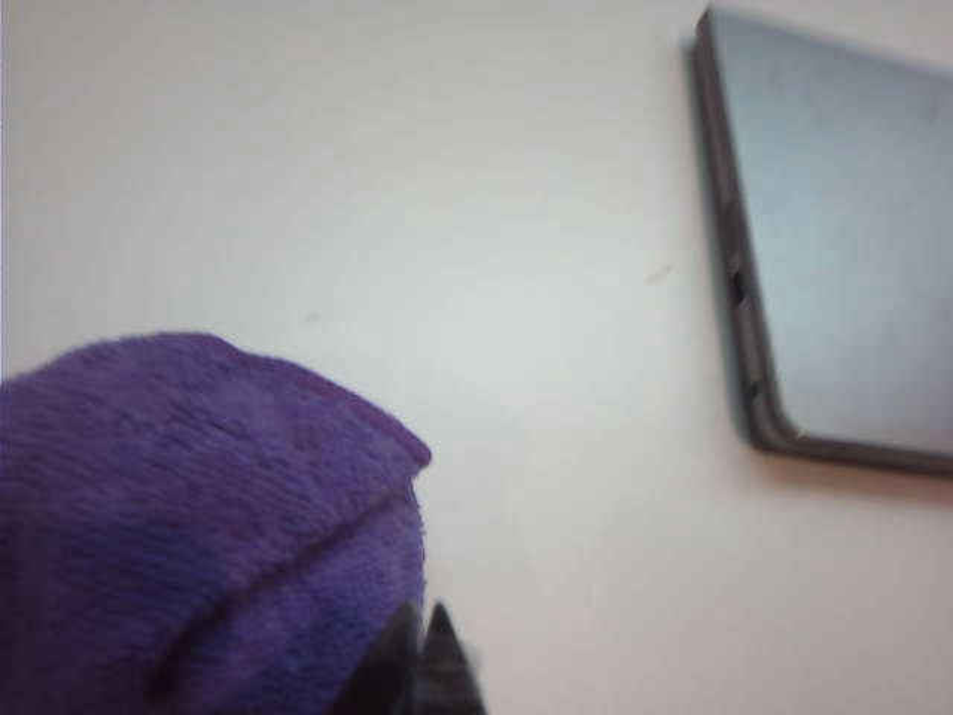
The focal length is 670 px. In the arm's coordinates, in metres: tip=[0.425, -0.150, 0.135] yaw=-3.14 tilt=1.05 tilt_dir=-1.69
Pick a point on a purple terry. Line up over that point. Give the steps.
Purple terry: at (179, 522)
Going straight down, the gripper lands at: (369, 688)
Error right in the picture ~ -0.041 m
Error up in the picture ~ 0.021 m
Picture right, in the arm's axes = (cos(yaw), sin(yaw)) = (cos(-3.14), sin(-3.14)) = (-1.000, -0.002)
Picture up, in the arm's axes = (-sin(yaw), cos(yaw)) = (0.002, -1.000)
Move = error right * picture right + error up * picture up = -0.041 * (-1.000, -0.002) + 0.021 * (0.002, -1.000) = (0.041, -0.021) m
Goal = tip + move = (0.425, -0.150) + (0.041, -0.021) = (0.466, -0.171) m
Length of the move = sqrt(0.041**2 + (-0.021)**2) = 0.046 m
Lined up already (within 0.02 m)? 0.046 >= 0.02, so no
